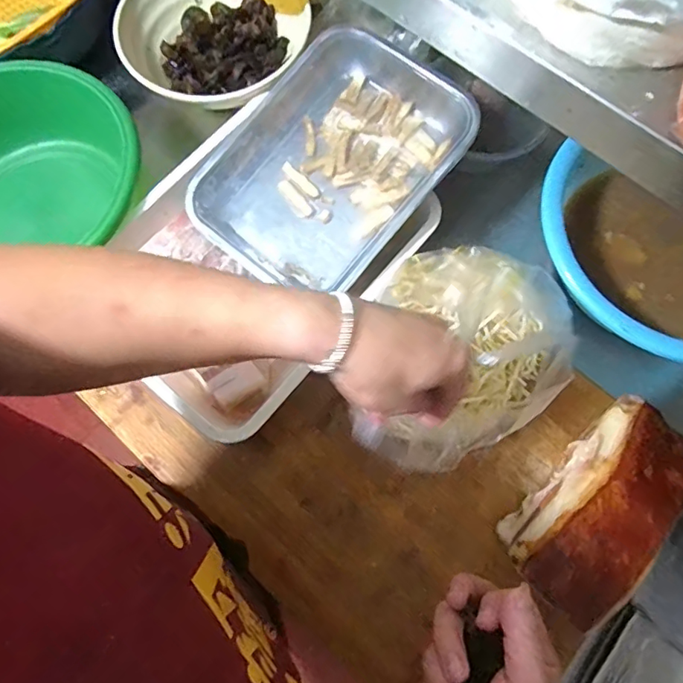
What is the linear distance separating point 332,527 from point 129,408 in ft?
0.74

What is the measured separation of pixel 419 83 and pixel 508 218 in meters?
0.17

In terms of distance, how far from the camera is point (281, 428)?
48.8 centimetres

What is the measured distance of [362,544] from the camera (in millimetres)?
463

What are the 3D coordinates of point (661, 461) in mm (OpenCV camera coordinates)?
(250, 94, 401)

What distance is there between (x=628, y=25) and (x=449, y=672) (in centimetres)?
39.8

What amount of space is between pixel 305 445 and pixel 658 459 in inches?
11.58

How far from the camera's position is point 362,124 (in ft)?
1.66

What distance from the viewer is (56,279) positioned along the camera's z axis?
27.0cm

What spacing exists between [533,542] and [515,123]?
1.364 feet

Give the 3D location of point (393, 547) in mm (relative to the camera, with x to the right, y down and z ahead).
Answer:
(47, 185, 462)

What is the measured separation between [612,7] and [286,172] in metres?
0.30

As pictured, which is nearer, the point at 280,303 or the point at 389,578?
the point at 280,303

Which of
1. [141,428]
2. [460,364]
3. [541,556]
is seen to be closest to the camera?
[460,364]

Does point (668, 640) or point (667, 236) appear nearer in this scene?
point (668, 640)

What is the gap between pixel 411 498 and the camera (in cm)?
47.8

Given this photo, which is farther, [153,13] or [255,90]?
[153,13]

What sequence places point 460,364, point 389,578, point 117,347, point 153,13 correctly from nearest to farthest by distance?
1. point 117,347
2. point 460,364
3. point 389,578
4. point 153,13

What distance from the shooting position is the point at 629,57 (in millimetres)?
340

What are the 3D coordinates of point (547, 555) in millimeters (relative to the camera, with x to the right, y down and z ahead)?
(159, 165, 396)

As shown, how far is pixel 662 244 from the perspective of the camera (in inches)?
21.00

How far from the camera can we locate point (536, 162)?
0.54 meters

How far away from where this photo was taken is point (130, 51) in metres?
0.59
